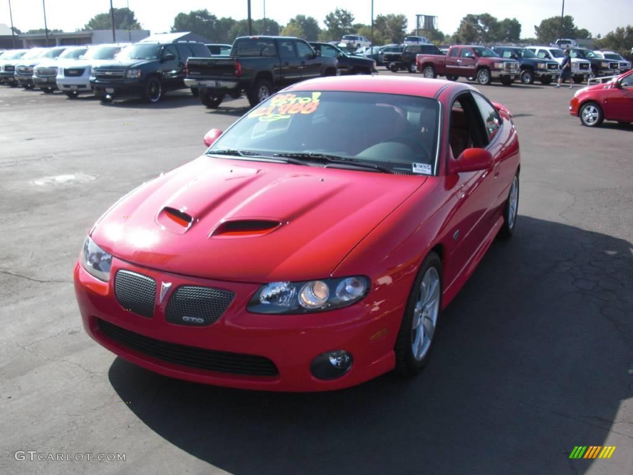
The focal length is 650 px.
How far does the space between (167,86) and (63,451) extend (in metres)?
19.9

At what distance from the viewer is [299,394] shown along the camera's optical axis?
143 inches

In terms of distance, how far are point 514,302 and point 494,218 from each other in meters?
0.96

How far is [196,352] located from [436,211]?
166 centimetres

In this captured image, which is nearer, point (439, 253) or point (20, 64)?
point (439, 253)

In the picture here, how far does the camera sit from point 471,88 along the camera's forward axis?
574cm

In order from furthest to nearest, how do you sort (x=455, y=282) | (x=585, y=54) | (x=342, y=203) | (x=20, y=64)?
1. (x=585, y=54)
2. (x=20, y=64)
3. (x=455, y=282)
4. (x=342, y=203)

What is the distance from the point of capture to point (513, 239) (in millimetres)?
6676

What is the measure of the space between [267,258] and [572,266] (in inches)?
143

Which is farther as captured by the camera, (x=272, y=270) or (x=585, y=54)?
(x=585, y=54)

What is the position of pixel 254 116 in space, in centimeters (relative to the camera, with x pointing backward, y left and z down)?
(-518, 49, -96)

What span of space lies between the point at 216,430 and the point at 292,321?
2.36 ft

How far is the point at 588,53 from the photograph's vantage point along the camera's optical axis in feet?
127

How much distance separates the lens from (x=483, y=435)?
10.7 ft

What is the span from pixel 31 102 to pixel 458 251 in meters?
21.6

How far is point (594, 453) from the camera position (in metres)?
3.14

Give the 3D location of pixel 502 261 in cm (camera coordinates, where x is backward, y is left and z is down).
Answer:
(-595, -170, 22)

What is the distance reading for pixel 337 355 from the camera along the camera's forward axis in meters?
3.21

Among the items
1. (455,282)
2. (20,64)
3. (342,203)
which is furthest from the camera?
(20,64)

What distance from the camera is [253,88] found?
1864 centimetres

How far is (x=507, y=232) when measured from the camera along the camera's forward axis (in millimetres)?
6547

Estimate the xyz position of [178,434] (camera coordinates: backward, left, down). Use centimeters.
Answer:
(-324, 69, 98)
